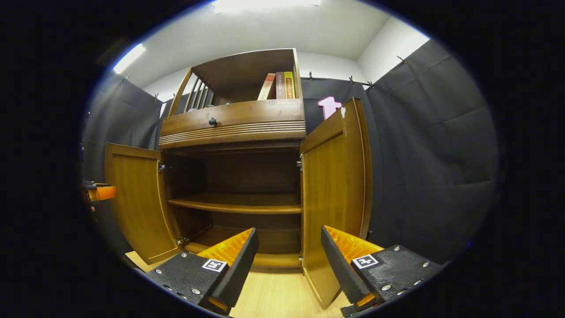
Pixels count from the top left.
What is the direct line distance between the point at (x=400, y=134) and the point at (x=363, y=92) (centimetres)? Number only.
59.6

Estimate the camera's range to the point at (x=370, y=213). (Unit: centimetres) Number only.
12.7

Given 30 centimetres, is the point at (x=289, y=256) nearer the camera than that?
No.

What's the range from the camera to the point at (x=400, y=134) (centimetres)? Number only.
72.6

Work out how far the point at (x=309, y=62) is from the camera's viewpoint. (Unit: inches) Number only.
61.6

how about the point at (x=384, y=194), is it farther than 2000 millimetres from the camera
No.

